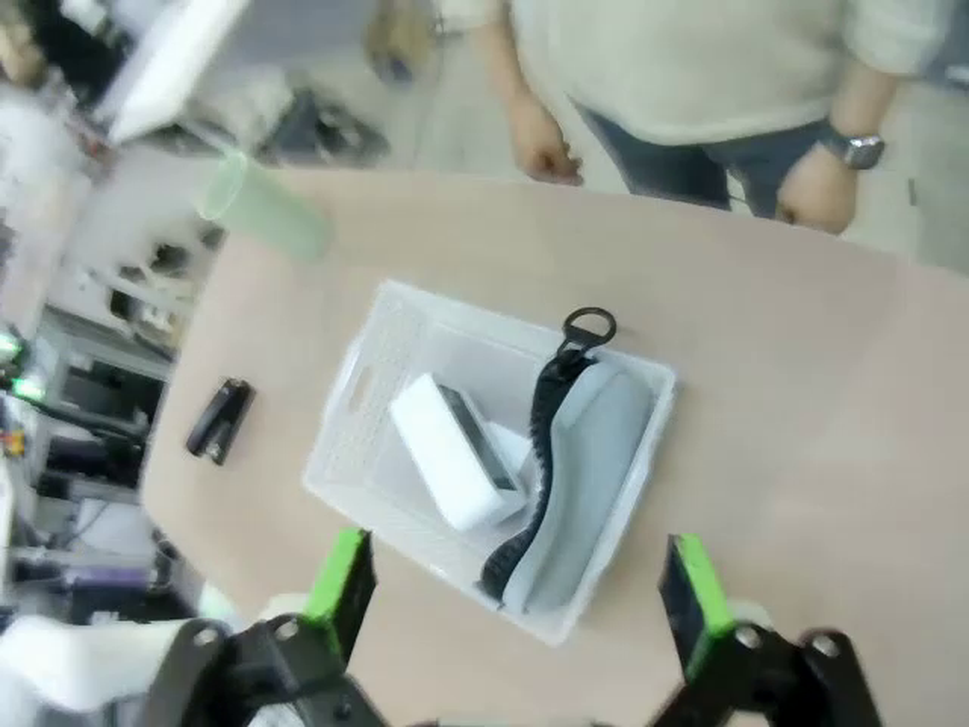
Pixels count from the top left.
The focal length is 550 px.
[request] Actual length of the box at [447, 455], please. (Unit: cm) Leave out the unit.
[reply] 13.8
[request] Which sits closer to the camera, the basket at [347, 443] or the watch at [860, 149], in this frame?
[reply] watch
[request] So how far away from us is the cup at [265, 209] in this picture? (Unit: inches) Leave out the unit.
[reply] 22.6
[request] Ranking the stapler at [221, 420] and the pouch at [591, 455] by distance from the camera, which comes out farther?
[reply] stapler
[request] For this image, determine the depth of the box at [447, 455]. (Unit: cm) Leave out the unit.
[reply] 43.4
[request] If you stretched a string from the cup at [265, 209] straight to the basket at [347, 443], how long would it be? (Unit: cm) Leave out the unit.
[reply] 28.7
